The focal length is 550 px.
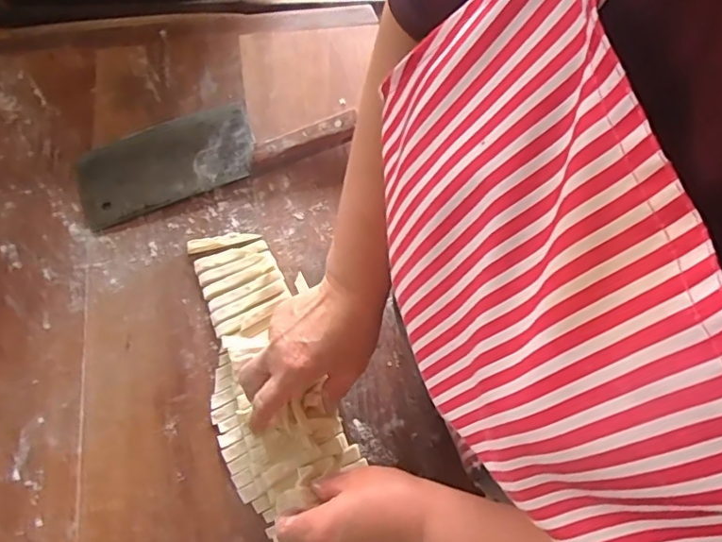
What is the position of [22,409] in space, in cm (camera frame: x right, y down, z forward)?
(-29.7, 12.1, 48.5)

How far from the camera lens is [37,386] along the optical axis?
1.616ft

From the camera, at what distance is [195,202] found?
55.4 cm

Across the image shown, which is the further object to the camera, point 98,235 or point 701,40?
point 98,235

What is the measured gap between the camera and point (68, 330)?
20.12 inches

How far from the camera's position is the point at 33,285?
528 mm

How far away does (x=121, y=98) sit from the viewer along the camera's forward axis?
2.017ft

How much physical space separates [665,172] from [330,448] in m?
0.365

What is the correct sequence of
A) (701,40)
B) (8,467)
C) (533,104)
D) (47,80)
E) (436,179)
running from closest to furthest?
1. (701,40)
2. (533,104)
3. (436,179)
4. (8,467)
5. (47,80)

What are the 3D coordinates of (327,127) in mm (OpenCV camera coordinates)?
(-34, -145, 557)

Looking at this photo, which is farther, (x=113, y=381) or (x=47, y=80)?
(x=47, y=80)

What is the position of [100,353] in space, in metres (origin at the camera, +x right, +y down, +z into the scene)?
(-0.237, 0.075, 0.502)

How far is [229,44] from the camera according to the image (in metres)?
0.637

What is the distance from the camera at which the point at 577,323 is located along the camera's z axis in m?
0.182

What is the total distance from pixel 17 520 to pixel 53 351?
14.0 centimetres

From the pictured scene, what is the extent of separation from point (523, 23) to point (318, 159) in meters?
0.393

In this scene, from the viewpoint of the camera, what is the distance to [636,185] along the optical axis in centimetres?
16.4

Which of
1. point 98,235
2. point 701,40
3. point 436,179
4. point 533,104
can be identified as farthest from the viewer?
point 98,235

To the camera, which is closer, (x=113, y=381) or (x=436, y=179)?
(x=436, y=179)

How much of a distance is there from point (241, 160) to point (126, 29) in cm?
25.7

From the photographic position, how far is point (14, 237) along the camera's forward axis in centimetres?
55.2

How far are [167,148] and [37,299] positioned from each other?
195mm

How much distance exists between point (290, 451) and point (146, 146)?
0.346 m
